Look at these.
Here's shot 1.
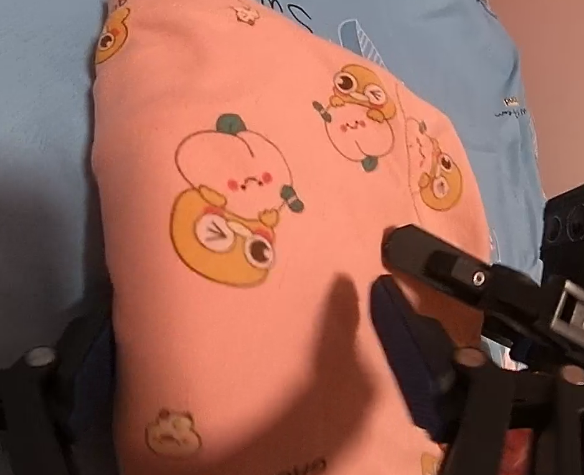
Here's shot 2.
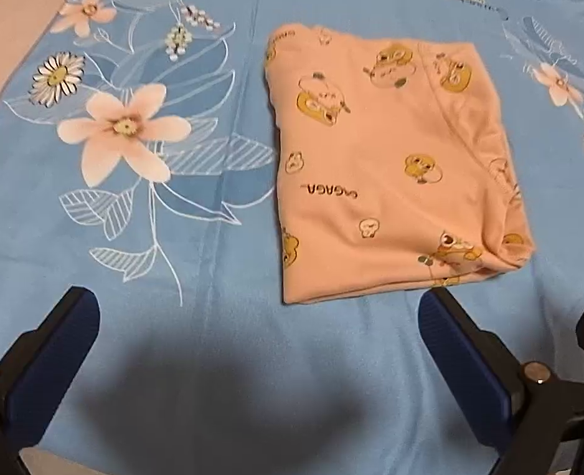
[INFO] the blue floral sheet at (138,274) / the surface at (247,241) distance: 0.07 meters
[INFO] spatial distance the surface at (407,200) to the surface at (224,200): 0.12 meters
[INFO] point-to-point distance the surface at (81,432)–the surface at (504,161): 0.32 meters
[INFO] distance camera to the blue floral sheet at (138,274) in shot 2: 0.22 meters
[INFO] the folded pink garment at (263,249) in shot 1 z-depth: 0.11 meters
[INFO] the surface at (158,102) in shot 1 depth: 0.10 meters
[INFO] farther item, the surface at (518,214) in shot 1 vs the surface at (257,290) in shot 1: The surface at (518,214) in shot 1
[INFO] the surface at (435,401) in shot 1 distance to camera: 0.08 meters
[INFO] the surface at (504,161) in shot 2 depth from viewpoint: 0.24 meters
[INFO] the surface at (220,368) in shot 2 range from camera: 0.21 meters
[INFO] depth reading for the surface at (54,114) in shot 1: 0.10 meters
